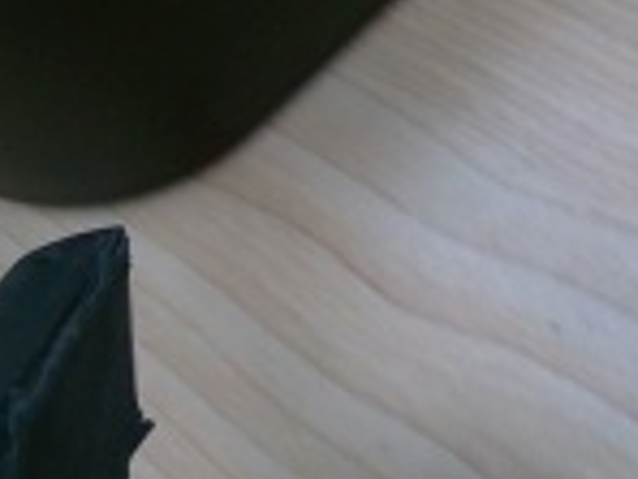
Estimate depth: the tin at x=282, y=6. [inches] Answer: 5.9 inches
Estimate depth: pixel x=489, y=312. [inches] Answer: 5.7 inches
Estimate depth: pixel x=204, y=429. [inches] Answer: 5.6 inches
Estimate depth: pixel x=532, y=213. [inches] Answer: 5.9 inches
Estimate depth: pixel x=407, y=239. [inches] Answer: 6.0 inches
